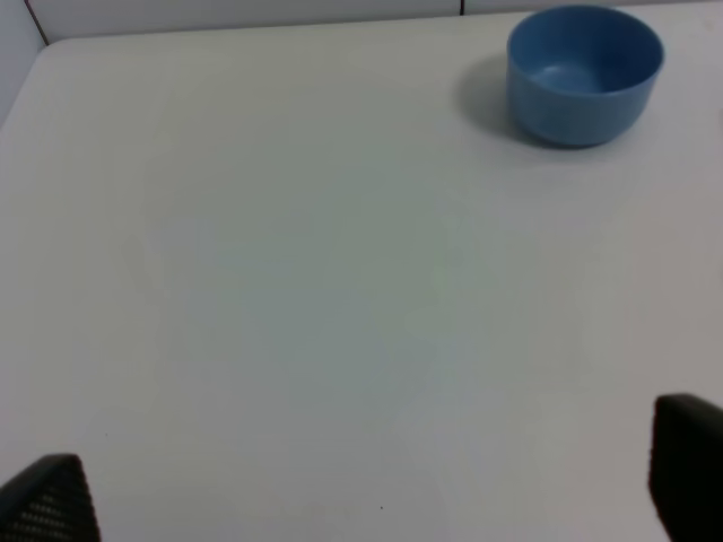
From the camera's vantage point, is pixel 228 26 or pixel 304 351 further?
pixel 228 26

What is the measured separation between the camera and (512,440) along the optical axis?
0.383m

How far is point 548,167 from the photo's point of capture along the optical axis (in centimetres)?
52.7

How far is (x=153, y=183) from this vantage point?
1.771ft

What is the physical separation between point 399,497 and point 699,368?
0.194 m

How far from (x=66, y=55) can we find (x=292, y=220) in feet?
1.084

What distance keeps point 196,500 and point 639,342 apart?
27.4 centimetres

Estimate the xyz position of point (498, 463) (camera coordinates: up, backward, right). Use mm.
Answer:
(-107, -375, 75)

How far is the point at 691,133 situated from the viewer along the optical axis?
544 mm

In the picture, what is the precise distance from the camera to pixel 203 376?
0.421 m

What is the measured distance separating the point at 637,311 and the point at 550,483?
5.27 inches

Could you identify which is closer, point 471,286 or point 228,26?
point 471,286

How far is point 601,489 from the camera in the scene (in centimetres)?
36.3

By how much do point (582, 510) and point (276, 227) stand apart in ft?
0.903

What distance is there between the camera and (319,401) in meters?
0.406

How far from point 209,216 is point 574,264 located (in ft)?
0.863

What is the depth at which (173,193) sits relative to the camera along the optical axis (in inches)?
20.90

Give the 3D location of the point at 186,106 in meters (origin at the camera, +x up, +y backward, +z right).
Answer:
(0.140, -0.603, -0.151)

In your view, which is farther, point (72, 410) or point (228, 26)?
point (228, 26)

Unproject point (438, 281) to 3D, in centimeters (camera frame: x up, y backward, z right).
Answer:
(-1.0, -46.0, 5.3)

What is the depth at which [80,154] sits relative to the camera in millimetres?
567
